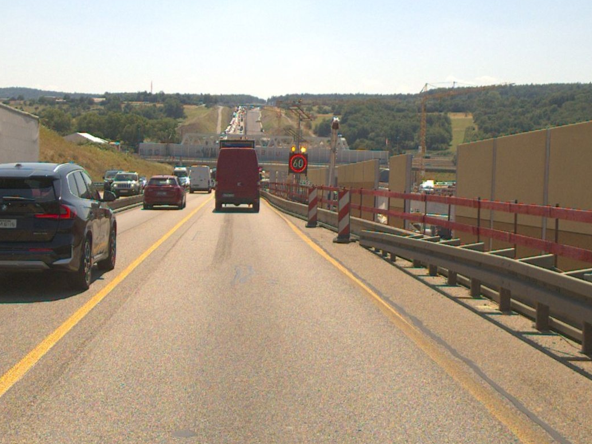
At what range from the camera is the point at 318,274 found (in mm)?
14561

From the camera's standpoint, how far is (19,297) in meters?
11.3

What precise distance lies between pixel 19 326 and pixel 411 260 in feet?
31.1

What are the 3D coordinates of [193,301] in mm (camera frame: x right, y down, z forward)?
(-1251, 917, 11273)

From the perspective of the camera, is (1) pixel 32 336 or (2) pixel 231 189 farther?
(2) pixel 231 189

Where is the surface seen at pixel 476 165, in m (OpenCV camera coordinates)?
(6.11, -1.83, 31.61)

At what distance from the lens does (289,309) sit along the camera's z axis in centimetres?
1060

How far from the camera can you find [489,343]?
28.5 feet

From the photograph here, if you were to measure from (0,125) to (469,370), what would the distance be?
30.3 meters

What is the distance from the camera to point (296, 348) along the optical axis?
27.3 ft

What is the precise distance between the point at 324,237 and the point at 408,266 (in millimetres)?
7137

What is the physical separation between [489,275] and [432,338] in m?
1.90

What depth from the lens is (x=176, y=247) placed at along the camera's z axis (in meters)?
19.3

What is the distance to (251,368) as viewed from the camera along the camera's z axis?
290 inches

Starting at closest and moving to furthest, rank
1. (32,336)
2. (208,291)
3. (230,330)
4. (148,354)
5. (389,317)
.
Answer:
1. (148,354)
2. (32,336)
3. (230,330)
4. (389,317)
5. (208,291)

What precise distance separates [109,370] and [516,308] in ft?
18.8

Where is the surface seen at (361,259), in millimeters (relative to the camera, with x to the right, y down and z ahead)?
(1202, 660, 17264)

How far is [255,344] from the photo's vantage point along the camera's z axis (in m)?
8.37

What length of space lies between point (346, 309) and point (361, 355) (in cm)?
279

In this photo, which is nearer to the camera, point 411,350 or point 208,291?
point 411,350

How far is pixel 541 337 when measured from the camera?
9.13m

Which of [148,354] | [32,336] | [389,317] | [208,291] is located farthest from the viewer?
[208,291]

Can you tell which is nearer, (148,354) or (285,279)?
(148,354)
